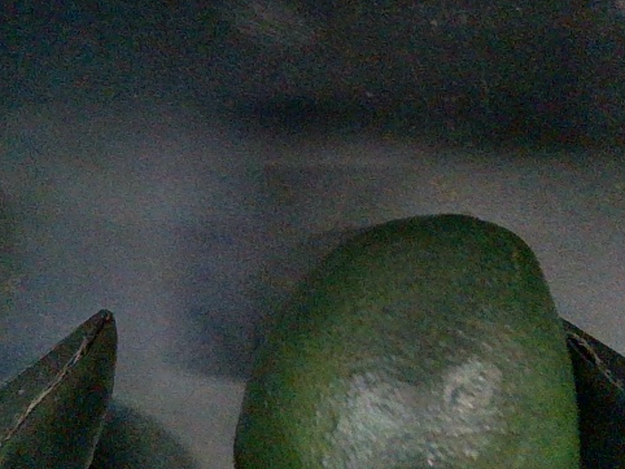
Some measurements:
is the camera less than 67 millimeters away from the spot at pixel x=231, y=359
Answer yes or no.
no

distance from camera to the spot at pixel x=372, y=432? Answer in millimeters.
Measured from the camera, the spot at pixel x=372, y=432 is 69 millimeters away.

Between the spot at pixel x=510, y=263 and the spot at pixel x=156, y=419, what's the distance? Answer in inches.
The distance of the spot at pixel x=510, y=263 from the spot at pixel x=156, y=419 is about 3.7 inches.

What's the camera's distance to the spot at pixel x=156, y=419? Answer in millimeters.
The spot at pixel x=156, y=419 has a depth from the camera of 127 millimeters.

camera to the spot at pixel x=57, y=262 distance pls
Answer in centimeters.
Along the camera's viewing axis, the spot at pixel x=57, y=262 is 12.6 centimeters out.

